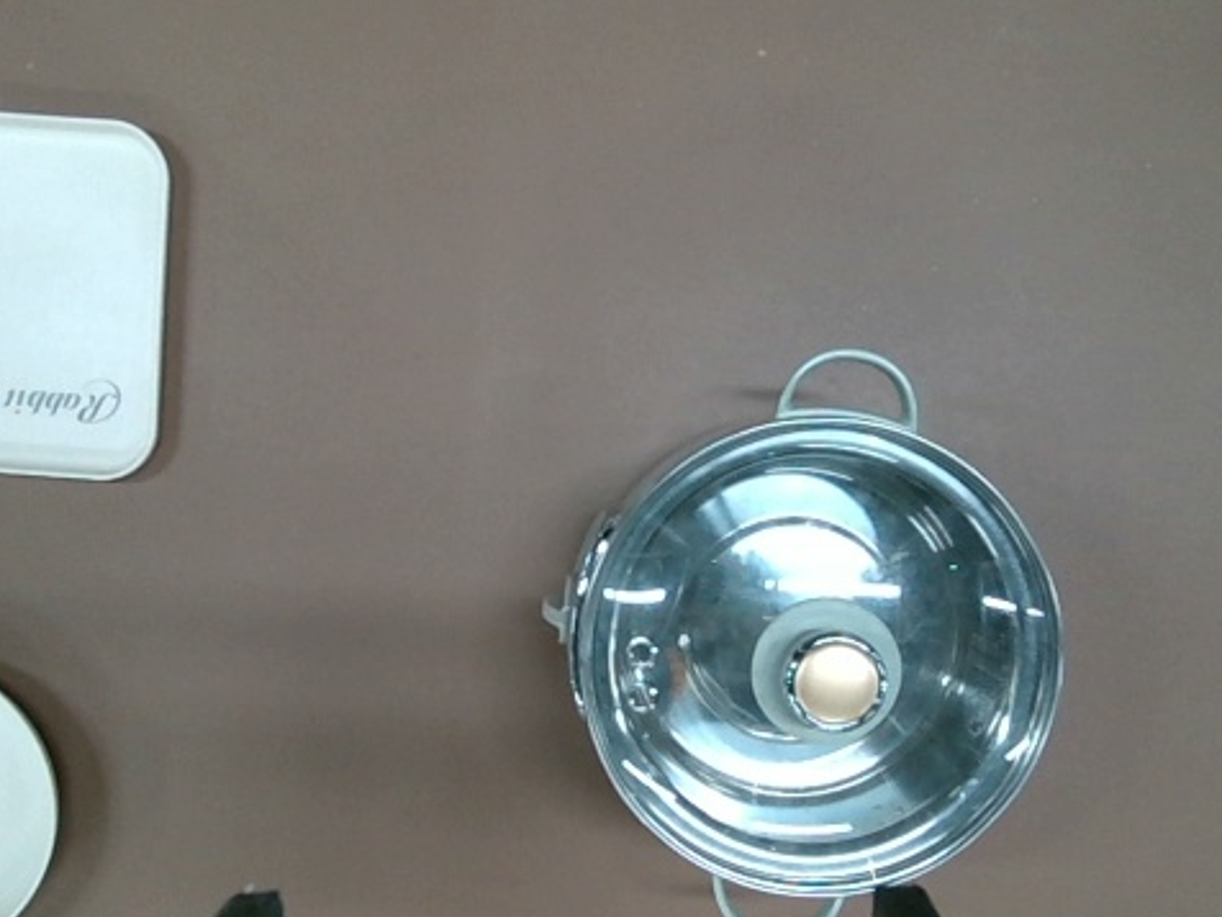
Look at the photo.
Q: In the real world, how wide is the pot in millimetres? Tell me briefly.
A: 239 mm
